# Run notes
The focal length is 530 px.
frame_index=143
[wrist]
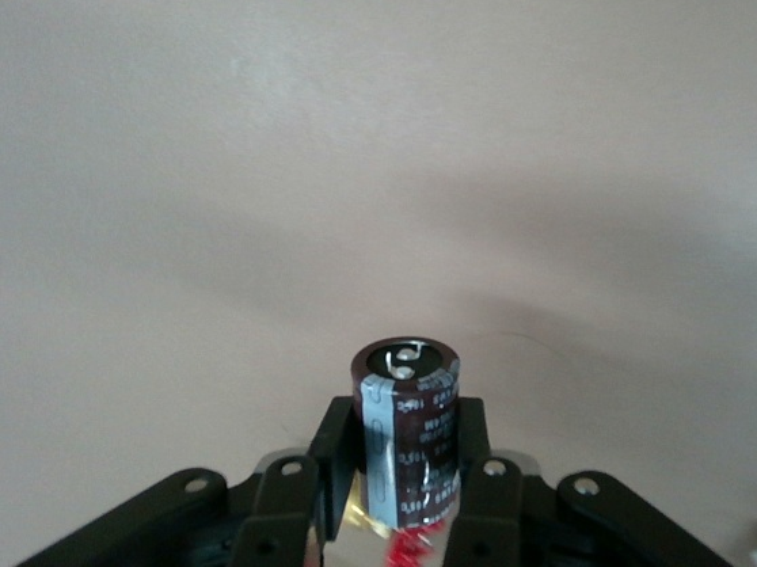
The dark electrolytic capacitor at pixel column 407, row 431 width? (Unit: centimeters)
roughly 2.5 cm

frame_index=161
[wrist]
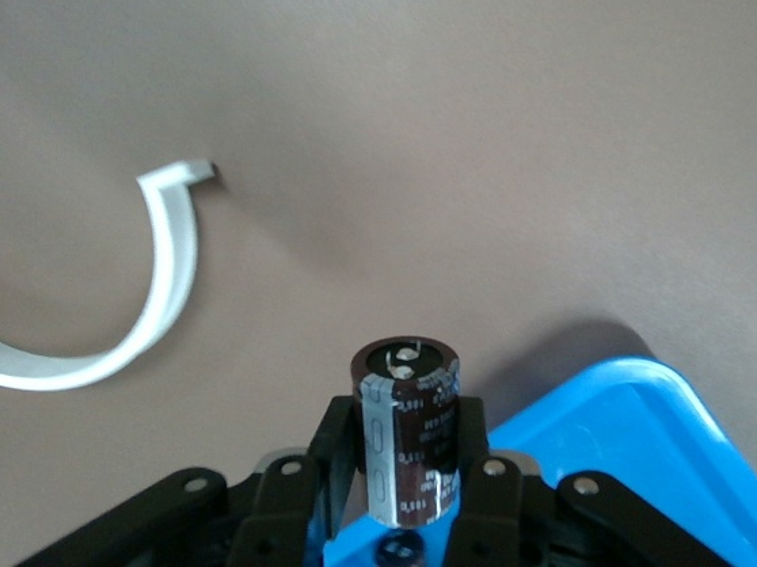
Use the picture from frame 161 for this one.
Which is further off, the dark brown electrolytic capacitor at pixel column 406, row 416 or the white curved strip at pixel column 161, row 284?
The white curved strip, I'd say.

